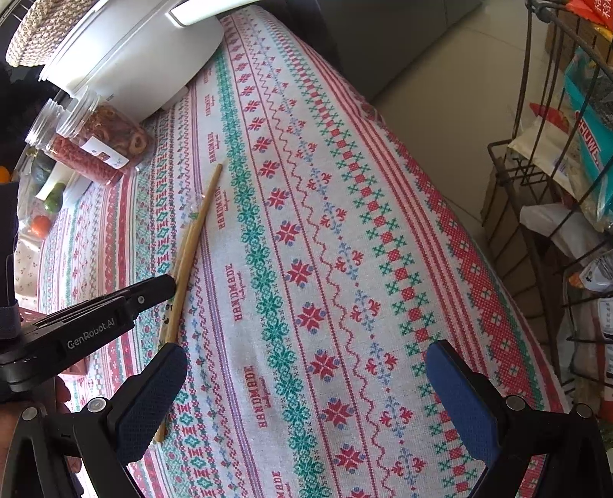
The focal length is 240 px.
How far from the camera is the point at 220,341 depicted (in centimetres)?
18.0

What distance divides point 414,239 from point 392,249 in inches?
0.54

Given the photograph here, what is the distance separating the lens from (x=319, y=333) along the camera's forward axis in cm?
15.6

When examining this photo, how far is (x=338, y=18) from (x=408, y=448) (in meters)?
0.521

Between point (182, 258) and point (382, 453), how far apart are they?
0.195 metres

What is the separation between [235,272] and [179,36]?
288 millimetres

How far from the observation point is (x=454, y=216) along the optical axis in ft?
0.485

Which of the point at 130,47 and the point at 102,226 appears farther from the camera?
the point at 102,226

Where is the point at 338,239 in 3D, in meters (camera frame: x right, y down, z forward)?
(0.019, -0.010, 0.167)

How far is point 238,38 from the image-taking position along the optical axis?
0.975ft

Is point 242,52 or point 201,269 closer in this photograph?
point 201,269

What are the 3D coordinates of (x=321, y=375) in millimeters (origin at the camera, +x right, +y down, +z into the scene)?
(8, 66, 148)

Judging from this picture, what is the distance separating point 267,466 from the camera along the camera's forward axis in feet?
0.460

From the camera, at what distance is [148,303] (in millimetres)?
170

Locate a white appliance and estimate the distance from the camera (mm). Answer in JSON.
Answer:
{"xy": [126, 65], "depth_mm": 209}

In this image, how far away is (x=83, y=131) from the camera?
0.198 metres

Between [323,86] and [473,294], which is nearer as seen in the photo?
[473,294]

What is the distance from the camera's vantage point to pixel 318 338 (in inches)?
6.11
